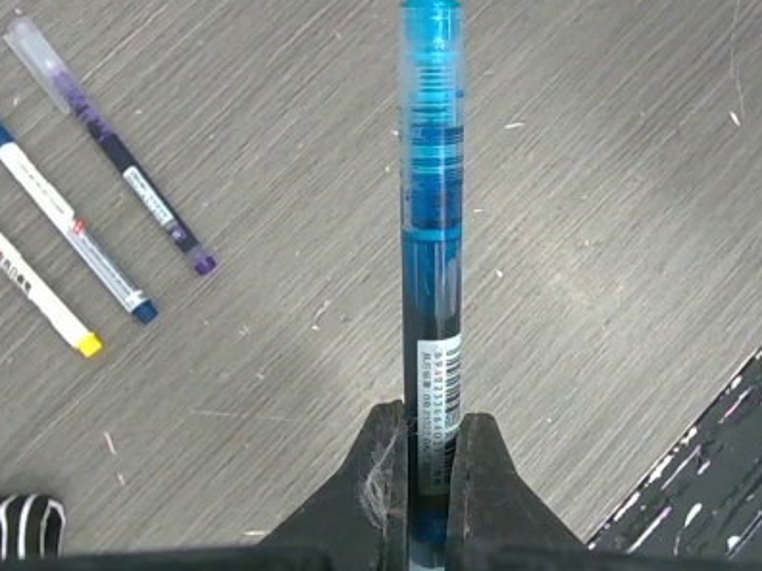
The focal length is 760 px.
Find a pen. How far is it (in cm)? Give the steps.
Pixel: (24, 39)
Edge pixels: (11, 21), (209, 272)
Size in the image = sqrt((209 - 11)^2 + (272 - 21)^2) = 320 px
Physical size ≈ 14.2 cm
Depth = focal length * physical size / size in the image = 760 * 14.2 / 320 = 33.7 cm
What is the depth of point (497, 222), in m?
0.380
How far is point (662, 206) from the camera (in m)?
0.396
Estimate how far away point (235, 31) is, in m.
0.362
